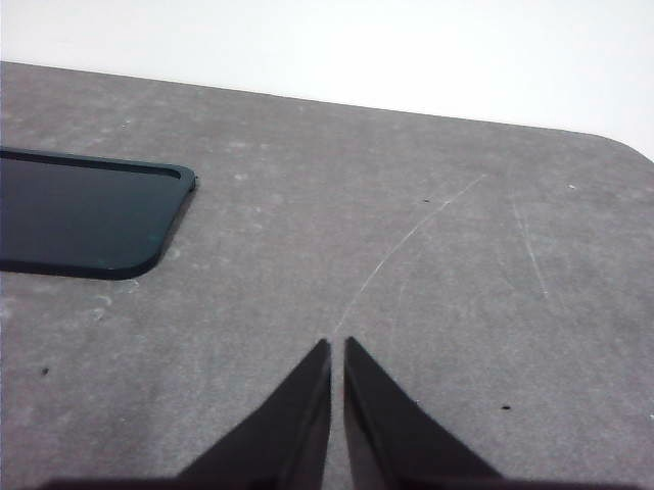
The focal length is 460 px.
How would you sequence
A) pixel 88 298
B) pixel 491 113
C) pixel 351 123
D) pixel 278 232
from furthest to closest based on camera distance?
pixel 491 113 > pixel 351 123 > pixel 278 232 > pixel 88 298

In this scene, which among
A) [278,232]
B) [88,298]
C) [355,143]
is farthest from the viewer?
[355,143]

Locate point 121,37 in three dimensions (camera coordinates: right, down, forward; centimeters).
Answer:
(-29.8, -28.8, 64.5)

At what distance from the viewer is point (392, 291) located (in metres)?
0.336

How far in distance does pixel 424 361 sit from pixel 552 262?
18.5cm

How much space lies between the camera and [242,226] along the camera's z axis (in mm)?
381

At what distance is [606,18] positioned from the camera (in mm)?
642

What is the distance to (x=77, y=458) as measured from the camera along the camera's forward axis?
0.205 metres

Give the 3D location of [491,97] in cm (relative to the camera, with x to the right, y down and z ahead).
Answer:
(23.6, -22.2, 70.1)

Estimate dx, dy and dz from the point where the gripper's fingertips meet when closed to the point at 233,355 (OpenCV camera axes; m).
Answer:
(-0.060, 0.035, 0.143)

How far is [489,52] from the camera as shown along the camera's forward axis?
2.189 ft

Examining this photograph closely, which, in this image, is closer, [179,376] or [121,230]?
[179,376]

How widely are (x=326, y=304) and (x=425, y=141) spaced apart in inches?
14.51

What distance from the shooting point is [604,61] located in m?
0.673

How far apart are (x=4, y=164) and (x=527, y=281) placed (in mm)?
456

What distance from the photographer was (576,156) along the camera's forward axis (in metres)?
0.641

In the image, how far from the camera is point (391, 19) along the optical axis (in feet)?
2.112

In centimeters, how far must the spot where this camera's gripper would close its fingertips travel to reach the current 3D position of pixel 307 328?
17.2

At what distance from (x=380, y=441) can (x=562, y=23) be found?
2.407 feet

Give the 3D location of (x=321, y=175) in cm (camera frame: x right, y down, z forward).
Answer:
(-1.5, -7.2, 48.4)

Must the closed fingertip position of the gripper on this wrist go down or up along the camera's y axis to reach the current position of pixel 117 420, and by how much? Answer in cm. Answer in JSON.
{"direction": "down", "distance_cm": 5.6}

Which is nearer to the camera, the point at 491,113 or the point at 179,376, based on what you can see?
the point at 179,376

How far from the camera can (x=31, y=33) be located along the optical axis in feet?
2.086

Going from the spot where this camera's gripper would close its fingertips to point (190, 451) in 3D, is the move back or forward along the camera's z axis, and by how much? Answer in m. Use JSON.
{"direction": "forward", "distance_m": 0.092}

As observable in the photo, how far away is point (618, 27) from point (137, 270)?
70.7 cm

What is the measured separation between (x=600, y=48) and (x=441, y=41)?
22.9cm
